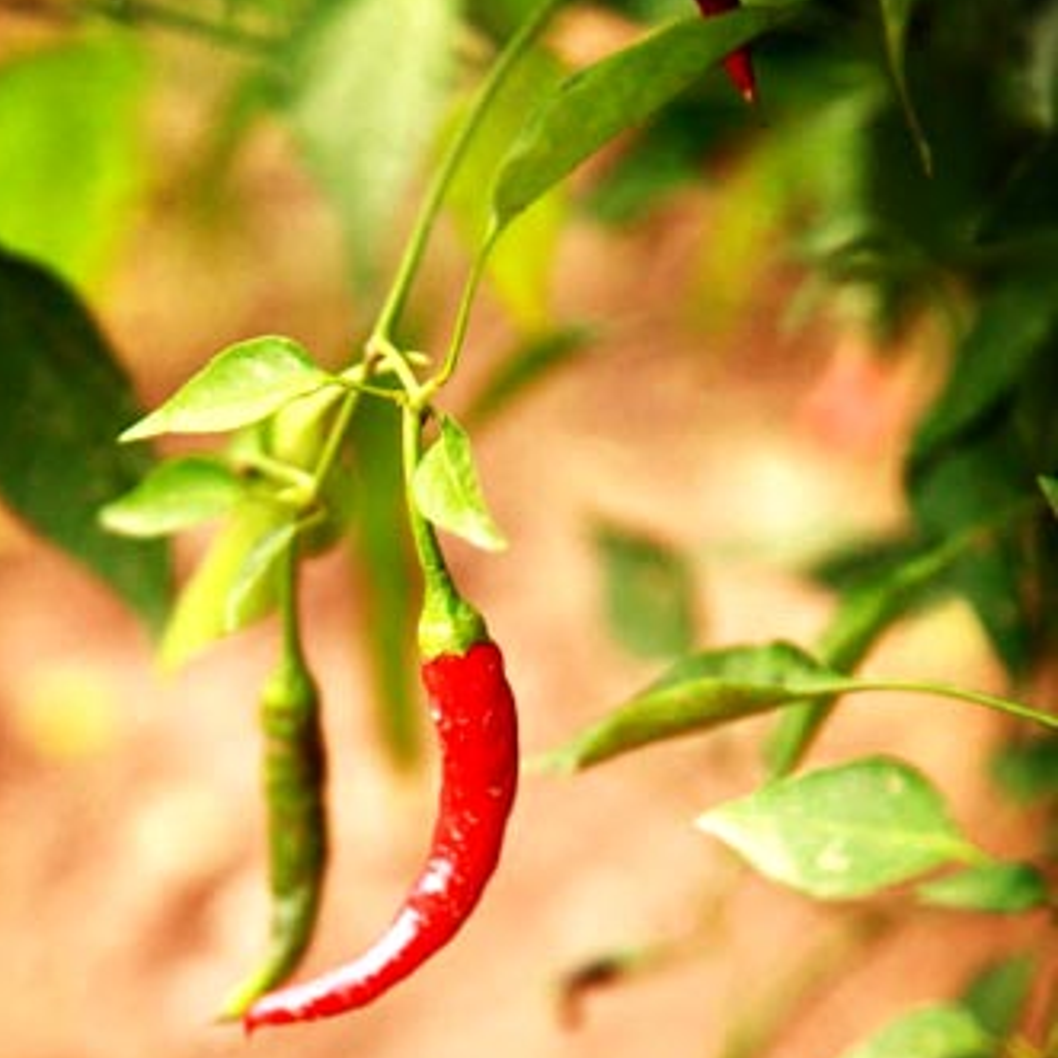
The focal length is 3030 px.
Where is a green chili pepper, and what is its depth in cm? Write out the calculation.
Location: (289, 819)
Edges: (279, 982), (292, 628)
Size in pixels = √((292 − 279)² + (982 − 628)²) = 354 px
True size ≈ 4.8 cm
Distance = focal length × true size ÷ size in pixels = 3030 × 4.8 ÷ 354 = 41.1 cm
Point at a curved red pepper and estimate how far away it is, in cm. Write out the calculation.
Location: (452, 842)
Edges: (350, 1011), (500, 653)
Size in pixels = √((500 − 350)² + (1011 − 653)²) = 388 px
True size ≈ 4.7 cm
Distance = focal length × true size ÷ size in pixels = 3030 × 4.7 ÷ 388 = 36.7 cm
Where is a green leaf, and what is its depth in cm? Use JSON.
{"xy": [23, 394], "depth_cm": 43.9}
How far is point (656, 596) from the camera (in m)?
0.578
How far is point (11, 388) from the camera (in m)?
0.440
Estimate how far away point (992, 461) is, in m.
0.432
